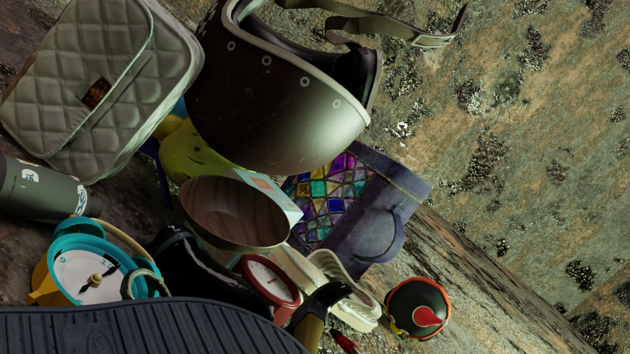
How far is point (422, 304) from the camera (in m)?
0.83
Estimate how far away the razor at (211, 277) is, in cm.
55.5
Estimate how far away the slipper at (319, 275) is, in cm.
72.5
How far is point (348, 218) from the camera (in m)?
0.82
